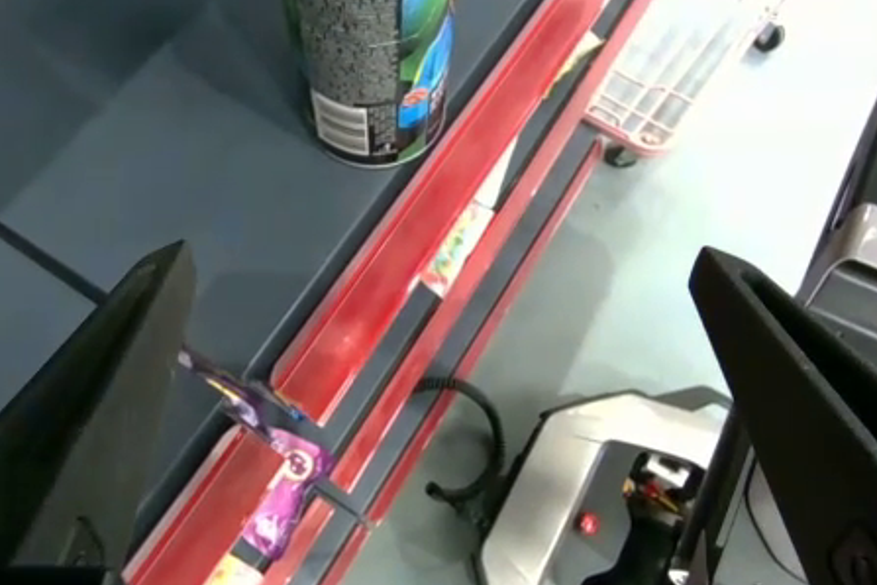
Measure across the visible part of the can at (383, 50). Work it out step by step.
Real span ≈ 6.1 cm
Endpoints: (295, 50), (450, 50)
Span in pixels = 450 - 295 = 155 px
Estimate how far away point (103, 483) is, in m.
0.084
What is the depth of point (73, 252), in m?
0.272
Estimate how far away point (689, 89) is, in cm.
141.6
